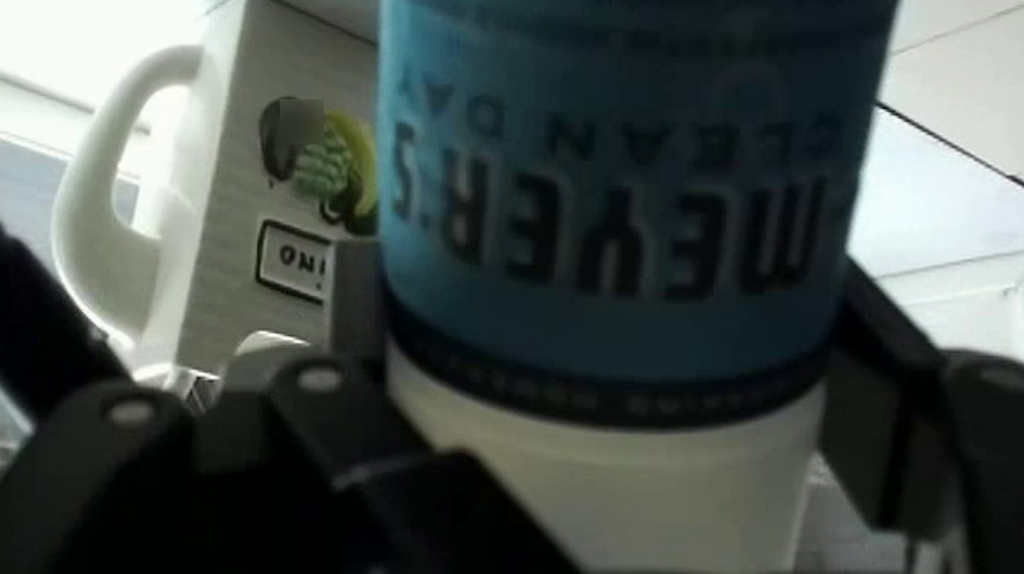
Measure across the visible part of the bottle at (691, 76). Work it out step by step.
Real size: about 5.2 cm
Edges: (380, 65), (880, 83)
Size in the image = sqrt((880 - 380)^2 + (83 - 65)^2) = 500 px
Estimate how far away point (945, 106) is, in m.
0.590
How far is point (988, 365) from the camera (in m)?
0.125
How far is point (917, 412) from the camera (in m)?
0.127
